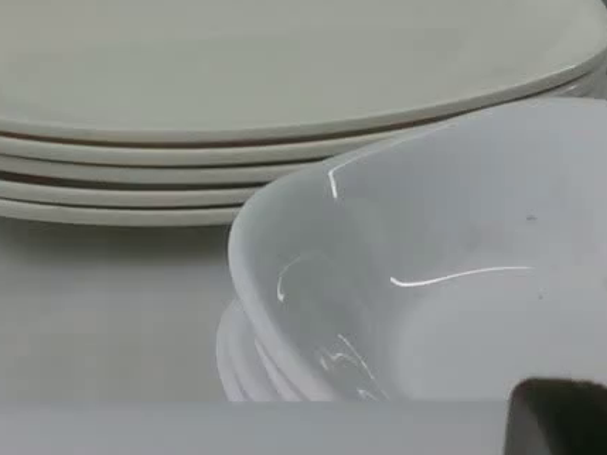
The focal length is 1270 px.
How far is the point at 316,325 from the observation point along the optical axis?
10.31 inches

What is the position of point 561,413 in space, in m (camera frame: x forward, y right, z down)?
(0.111, 0.021, 0.015)

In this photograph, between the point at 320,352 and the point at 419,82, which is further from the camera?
the point at 419,82

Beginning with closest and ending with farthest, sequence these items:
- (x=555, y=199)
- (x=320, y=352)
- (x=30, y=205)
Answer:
(x=320, y=352)
(x=555, y=199)
(x=30, y=205)

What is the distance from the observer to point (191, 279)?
15.19 inches

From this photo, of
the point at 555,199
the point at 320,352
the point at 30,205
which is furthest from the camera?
the point at 30,205

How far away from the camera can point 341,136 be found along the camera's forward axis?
367 mm

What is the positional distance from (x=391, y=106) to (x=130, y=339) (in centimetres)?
9.8

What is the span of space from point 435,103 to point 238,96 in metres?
0.061

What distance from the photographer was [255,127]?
35.8 centimetres

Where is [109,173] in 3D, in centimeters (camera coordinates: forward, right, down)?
(36.0, -5.5, -1.5)

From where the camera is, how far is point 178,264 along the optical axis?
391 millimetres

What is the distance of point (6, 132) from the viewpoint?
352 mm

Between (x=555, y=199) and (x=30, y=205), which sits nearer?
(x=555, y=199)

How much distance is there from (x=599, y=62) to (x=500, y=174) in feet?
0.330

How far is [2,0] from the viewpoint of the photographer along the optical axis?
1.427ft

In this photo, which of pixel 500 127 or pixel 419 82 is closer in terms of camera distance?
pixel 500 127

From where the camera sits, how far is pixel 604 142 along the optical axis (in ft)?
0.973

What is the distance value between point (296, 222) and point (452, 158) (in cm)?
4.5

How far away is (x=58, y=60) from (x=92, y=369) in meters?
0.109

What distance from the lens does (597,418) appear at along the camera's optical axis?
0.109 meters

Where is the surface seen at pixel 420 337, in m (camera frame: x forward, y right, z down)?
(0.271, 0.024, 0.022)

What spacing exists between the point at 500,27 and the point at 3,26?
0.536 feet
